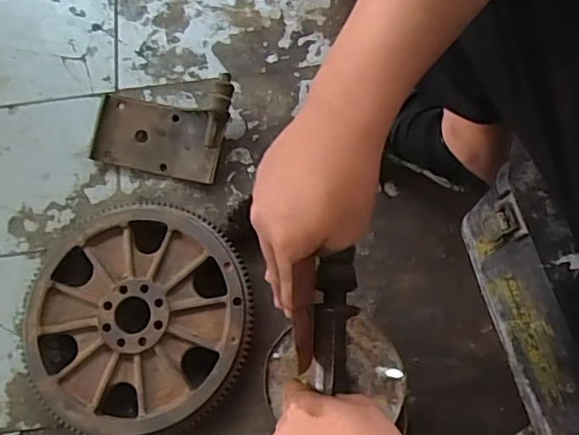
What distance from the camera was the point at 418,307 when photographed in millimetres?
759

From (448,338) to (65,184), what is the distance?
0.59 m

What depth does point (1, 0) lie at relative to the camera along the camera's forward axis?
35.44 inches

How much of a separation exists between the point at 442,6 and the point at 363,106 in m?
0.07

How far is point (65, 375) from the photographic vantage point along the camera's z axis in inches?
28.06

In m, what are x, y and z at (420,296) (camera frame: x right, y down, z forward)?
(0.181, 0.108, 0.762)

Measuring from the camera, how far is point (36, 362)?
71.0 centimetres

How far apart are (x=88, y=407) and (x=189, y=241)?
244 millimetres

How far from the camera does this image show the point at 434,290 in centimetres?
76.2

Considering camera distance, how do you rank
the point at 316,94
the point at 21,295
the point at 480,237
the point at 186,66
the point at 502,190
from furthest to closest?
the point at 186,66 > the point at 21,295 > the point at 480,237 > the point at 502,190 > the point at 316,94

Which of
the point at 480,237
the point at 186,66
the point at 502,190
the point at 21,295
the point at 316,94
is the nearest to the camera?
the point at 316,94

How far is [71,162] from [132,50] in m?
0.20

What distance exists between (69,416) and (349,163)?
54.4 centimetres

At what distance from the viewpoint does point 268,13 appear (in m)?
0.89

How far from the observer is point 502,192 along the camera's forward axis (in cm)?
58.7

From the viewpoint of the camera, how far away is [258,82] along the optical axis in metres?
0.86

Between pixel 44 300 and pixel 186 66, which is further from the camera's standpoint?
pixel 186 66

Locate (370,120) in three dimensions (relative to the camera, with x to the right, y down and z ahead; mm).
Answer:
(50, -60, 341)

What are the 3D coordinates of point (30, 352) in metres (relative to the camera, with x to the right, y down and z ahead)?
(-0.331, 0.172, 0.708)

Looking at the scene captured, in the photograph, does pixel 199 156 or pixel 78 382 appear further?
pixel 199 156

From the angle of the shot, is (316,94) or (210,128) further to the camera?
(210,128)

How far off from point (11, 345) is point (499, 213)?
65.7 cm

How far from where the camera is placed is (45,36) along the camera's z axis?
0.88m
